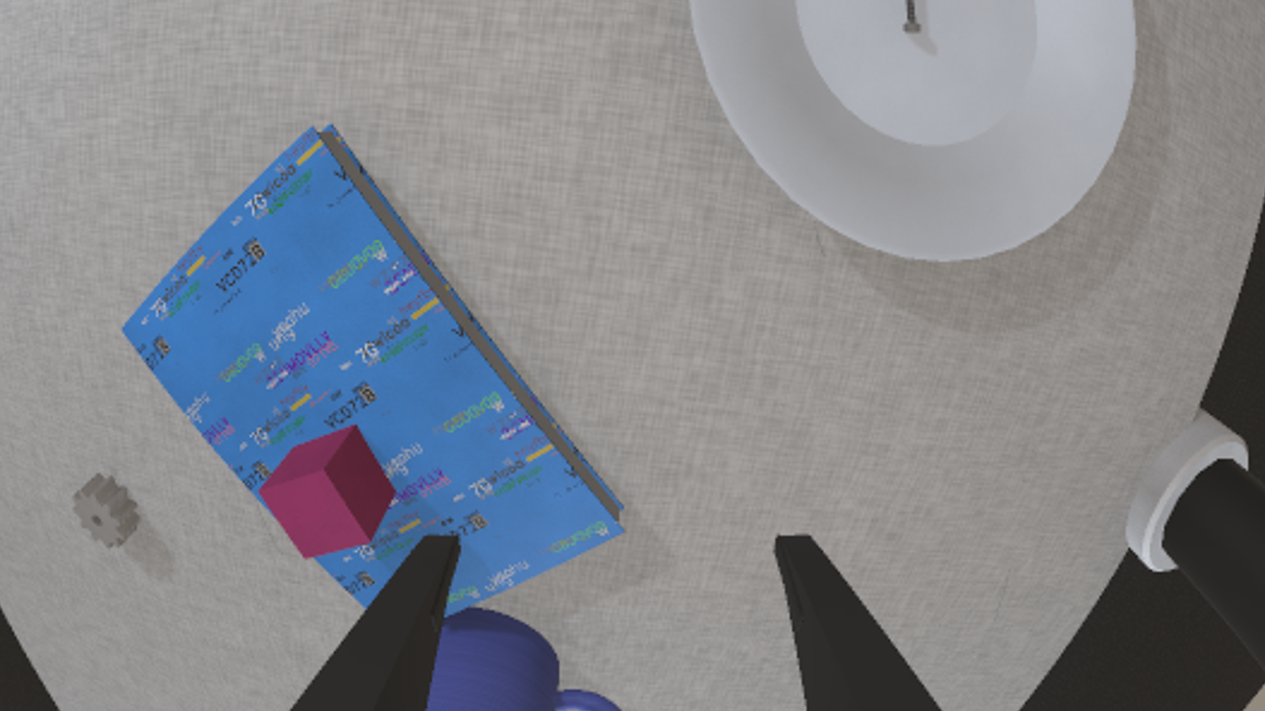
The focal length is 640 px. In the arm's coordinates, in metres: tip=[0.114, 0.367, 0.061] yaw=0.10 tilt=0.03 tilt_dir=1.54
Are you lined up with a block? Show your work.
Block: at (330, 493)
Going straight down, the gripper lands at: (615, 331)
Offset right in the image ≈ -0.094 m
Offset up in the image ≈ -0.039 m
Image right, in the arm's axes = (cos(yaw), sin(yaw)) = (cos(0.10), sin(0.10)) = (0.995, 0.100)
Image up, in the arm's axes = (-sin(yaw), cos(yaw)) = (-0.100, 0.995)
Move = offset right * image right + offset up * image up = -0.094 * (0.995, 0.100) + (-0.039) * (-0.100, 0.995) = (-0.090, -0.048) m
Target = tip + move = (0.114, 0.367) + (-0.090, -0.048) = (0.024, 0.319) m
Length of the move = sqrt((-0.090)^2 + (-0.048)^2) = 0.102 m
Lined up (within 0.02 m)? 0.102 >= 0.02, so no
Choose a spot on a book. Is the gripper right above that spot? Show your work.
Book: at (375, 356)
Going straight down, the gripper lands at: (615, 331)
Offset right in the image ≈ -0.083 m
Offset up in the image ≈ -0.003 m
Image right, in the arm's axes = (cos(yaw), sin(yaw)) = (cos(0.10), sin(0.10)) = (0.995, 0.100)
Image up, in the arm's axes = (-sin(yaw), cos(yaw)) = (-0.100, 0.995)
Move = offset right * image right + offset up * image up = -0.083 * (0.995, 0.100) + (-0.003) * (-0.100, 0.995) = (-0.082, -0.011) m
Target = tip + move = (0.114, 0.367) + (-0.082, -0.011) = (0.032, 0.356) m
Length of the move = sqrt((-0.082)^2 + (-0.011)^2) = 0.083 m
Lined up (within 0.02 m)? 0.083 >= 0.02, so no
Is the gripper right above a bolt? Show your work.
Bolt: at (910, 8)
Going straight down, the gripper lands at: (615, 331)
Offset right in the image ≈ 0.097 m
Offset up in the image ≈ 0.115 m
Image right, in the arm's axes = (cos(yaw), sin(yaw)) = (cos(0.10), sin(0.10)) = (0.995, 0.100)
Image up, in the arm's axes = (-sin(yaw), cos(yaw)) = (-0.100, 0.995)
Move = offset right * image right + offset up * image up = 0.097 * (0.995, 0.100) + 0.115 * (-0.100, 0.995) = (0.085, 0.124) m
Target = tip + move = (0.114, 0.367) + (0.085, 0.124) = (0.199, 0.491) m
Length of the move = sqrt(0.085^2 + 0.124^2) = 0.150 m
Lined up (within 0.02 m)? 0.150 >= 0.02, so no
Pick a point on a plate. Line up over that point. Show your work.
Plate: at (987, 10)
Going straight down, the gripper lands at: (615, 331)
Offset right in the image ≈ 0.130 m
Offset up in the image ≈ 0.120 m
Image right, in the arm's axes = (cos(yaw), sin(yaw)) = (cos(0.10), sin(0.10)) = (0.995, 0.100)
Image up, in the arm's axes = (-sin(yaw), cos(yaw)) = (-0.100, 0.995)
Move = offset right * image right + offset up * image up = 0.130 * (0.995, 0.100) + 0.120 * (-0.100, 0.995) = (0.117, 0.132) m
Target = tip + move = (0.114, 0.367) + (0.117, 0.132) = (0.231, 0.499) m
Length of the move = sqrt(0.117^2 + 0.132^2) = 0.176 m
Lined up already (within 0.02 m)? 0.176 >= 0.02, so no
